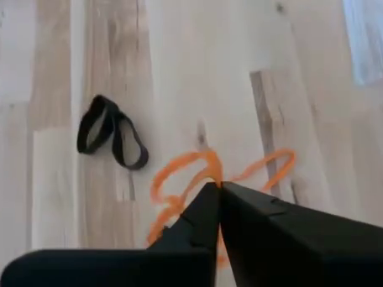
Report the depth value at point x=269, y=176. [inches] 8.7 inches
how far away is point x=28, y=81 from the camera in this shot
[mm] 288 millimeters
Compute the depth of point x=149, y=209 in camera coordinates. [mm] 234 millimeters
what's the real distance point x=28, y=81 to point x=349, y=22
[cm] 31.9 centimeters
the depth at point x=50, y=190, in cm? 25.5 centimeters
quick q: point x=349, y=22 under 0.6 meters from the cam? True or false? True
